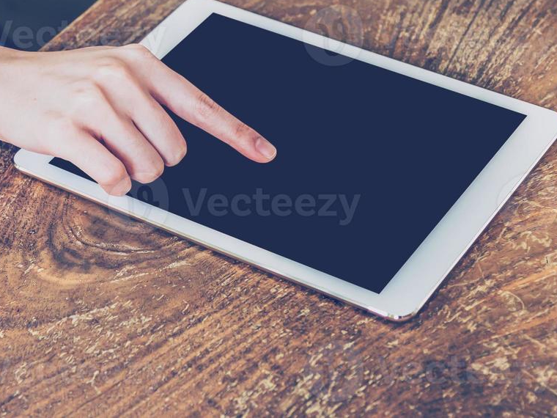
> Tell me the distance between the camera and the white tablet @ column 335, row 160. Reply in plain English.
About 72.3 cm from the camera.
